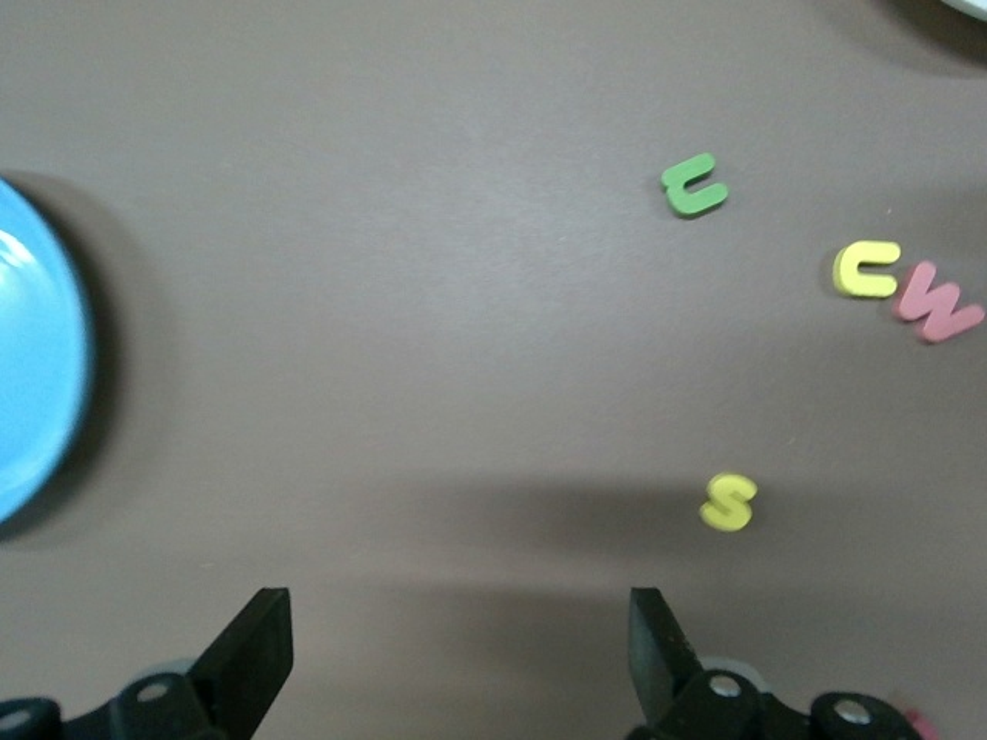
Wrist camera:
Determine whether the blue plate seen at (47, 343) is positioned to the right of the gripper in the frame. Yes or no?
No.
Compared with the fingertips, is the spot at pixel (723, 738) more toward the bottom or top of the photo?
The spot at pixel (723, 738) is nearer the bottom of the photo than the fingertips.
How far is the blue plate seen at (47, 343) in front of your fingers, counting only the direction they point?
Along the gripper's pointing direction, the blue plate seen at (47, 343) lies ahead of the fingertips by 13.8 centimetres.
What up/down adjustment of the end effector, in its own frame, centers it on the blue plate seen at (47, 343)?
Aligning the fingers with the blue plate seen at (47, 343), as seen in the wrist camera, takes a vertical move of 6.7 centimetres up.
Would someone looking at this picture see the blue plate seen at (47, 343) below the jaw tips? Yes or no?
No.
